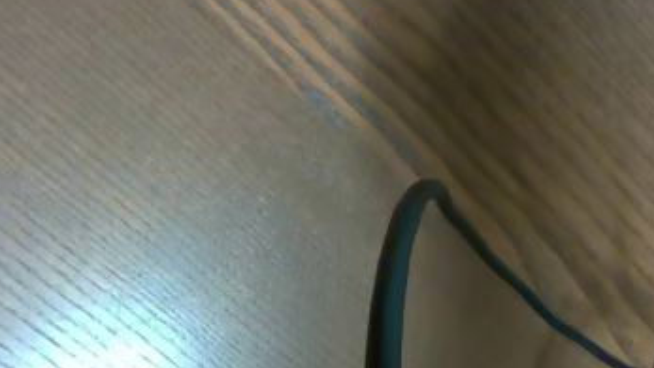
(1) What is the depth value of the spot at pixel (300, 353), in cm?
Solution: 26.6cm
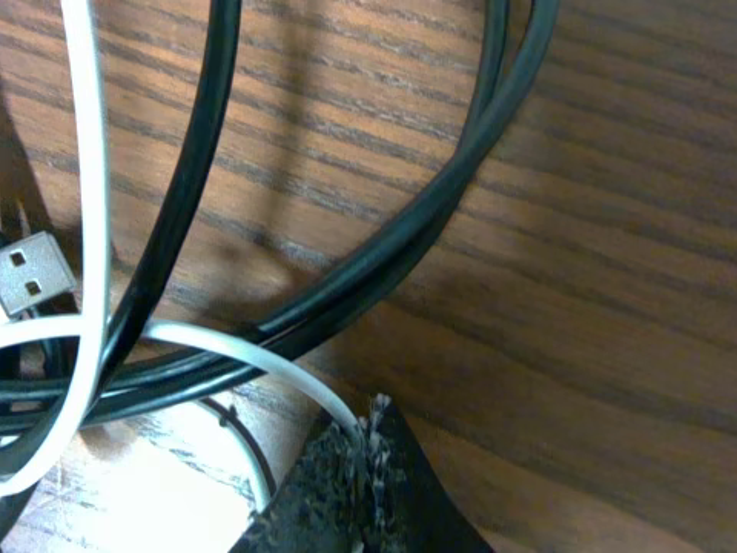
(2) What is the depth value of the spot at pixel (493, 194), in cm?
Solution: 10.1cm
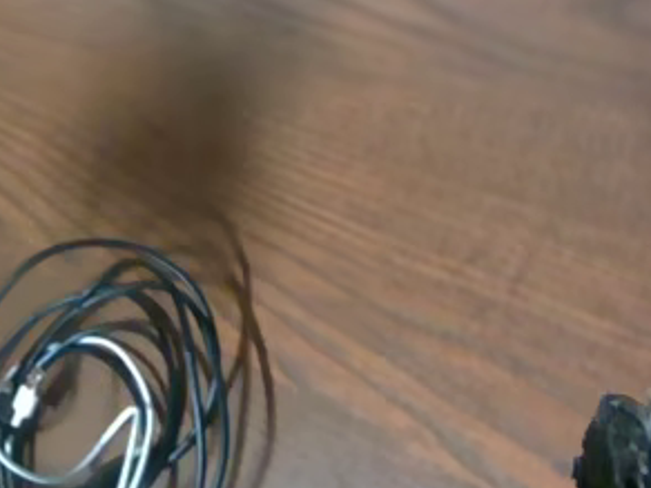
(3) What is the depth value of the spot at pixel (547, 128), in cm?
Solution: 37.2cm
